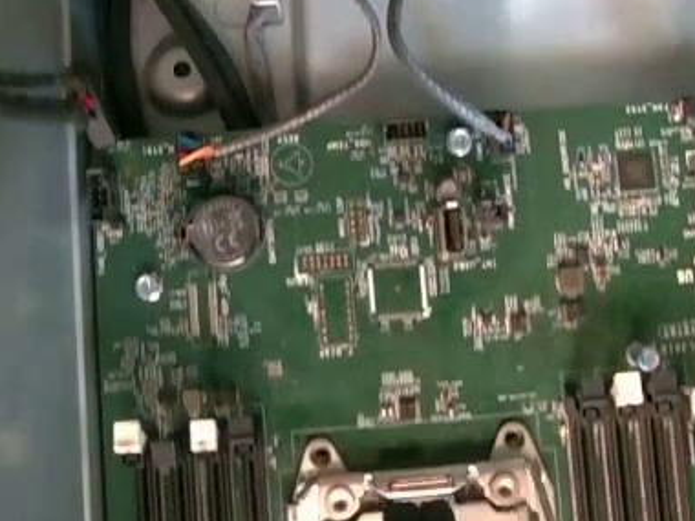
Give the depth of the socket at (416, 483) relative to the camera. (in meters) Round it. 0.20 meters
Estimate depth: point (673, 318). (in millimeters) 207 millimeters
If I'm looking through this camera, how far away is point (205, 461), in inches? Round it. 8 inches
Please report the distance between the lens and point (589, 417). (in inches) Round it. 8 inches
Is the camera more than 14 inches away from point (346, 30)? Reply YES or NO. NO
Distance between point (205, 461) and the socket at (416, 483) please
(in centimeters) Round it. 6 centimeters
